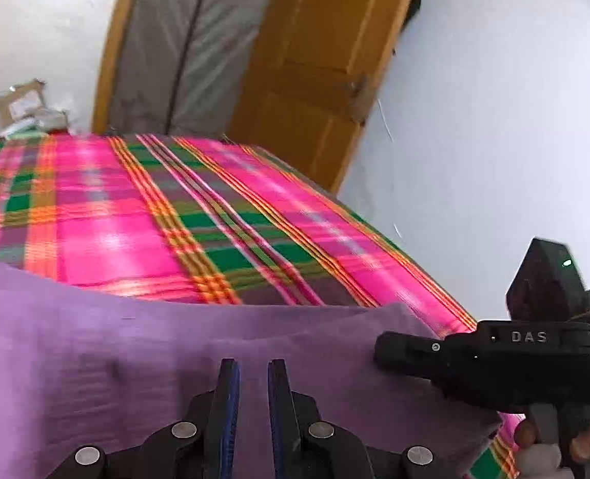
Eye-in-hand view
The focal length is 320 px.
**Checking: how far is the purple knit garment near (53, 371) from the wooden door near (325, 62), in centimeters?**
About 131.5 cm

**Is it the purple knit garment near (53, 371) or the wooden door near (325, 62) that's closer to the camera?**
The purple knit garment

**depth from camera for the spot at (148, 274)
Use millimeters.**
About 229 mm

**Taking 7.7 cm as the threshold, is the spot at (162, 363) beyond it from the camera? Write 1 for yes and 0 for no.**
1

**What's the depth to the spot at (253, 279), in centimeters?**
About 27.1 cm

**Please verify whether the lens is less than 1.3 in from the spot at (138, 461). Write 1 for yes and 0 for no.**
0

